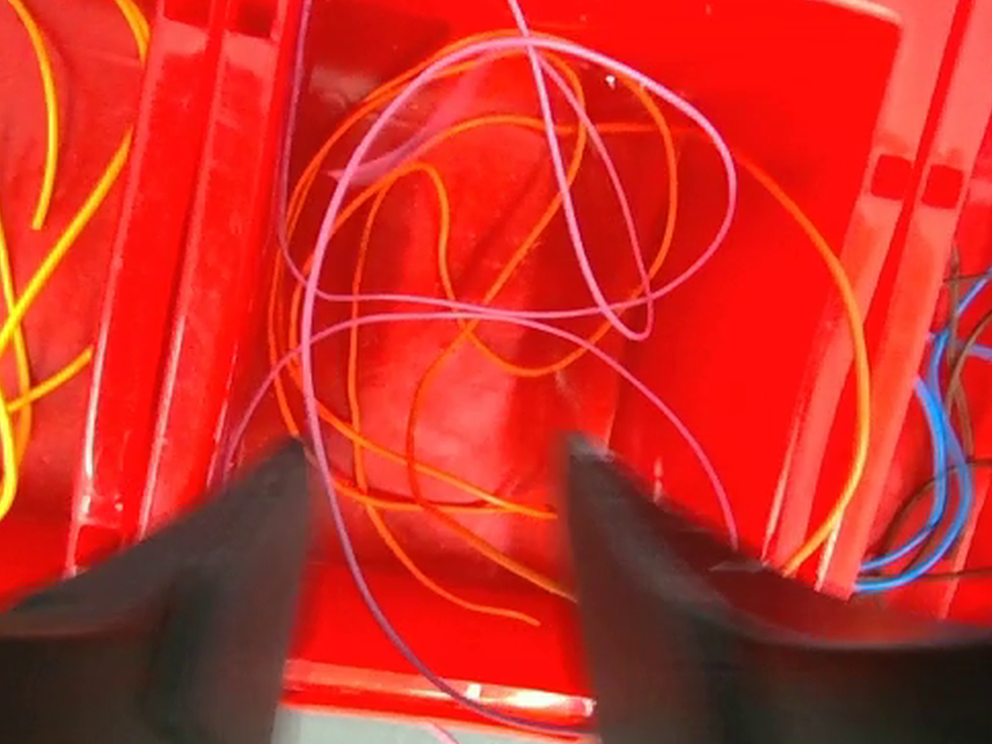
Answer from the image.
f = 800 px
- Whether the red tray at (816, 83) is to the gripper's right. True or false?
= True.
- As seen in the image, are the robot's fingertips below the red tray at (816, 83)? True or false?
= True.
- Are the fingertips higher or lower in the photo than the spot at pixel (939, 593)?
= Higher.
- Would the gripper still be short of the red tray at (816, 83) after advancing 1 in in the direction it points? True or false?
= True.
